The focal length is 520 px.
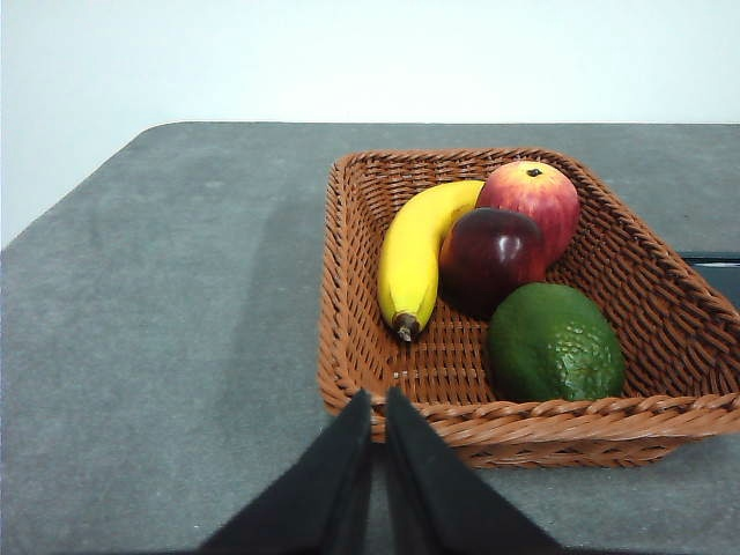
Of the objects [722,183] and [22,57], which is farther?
[22,57]

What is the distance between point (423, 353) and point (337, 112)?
1.649ft

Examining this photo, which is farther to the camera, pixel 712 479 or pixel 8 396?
pixel 8 396

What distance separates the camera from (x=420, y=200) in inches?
14.88

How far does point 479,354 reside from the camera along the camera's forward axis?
30.1 cm

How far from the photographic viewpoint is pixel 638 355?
0.929 ft

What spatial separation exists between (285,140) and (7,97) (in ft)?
1.231

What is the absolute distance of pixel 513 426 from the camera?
0.635ft

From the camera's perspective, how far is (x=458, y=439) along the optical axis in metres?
0.192

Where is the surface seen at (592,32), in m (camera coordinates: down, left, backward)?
(-0.310, -0.270, -0.667)

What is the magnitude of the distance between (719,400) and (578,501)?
75 millimetres

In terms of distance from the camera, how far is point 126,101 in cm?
70.2

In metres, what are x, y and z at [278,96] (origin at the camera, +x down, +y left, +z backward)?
(-0.243, 0.135, -0.704)

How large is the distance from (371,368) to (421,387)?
3.4 centimetres

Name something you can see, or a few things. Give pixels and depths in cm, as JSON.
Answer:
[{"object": "basket", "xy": [348, 289], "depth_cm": 26.2}, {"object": "avocado", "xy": [554, 342], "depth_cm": 23.3}, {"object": "red apple", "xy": [532, 199], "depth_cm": 33.6}, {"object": "dark red fruit", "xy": [490, 258], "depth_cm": 30.1}, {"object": "banana", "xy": [413, 253], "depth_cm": 31.9}]

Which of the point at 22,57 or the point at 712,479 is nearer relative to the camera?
the point at 712,479

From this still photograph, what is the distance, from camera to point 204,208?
490mm

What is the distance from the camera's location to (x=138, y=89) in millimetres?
694
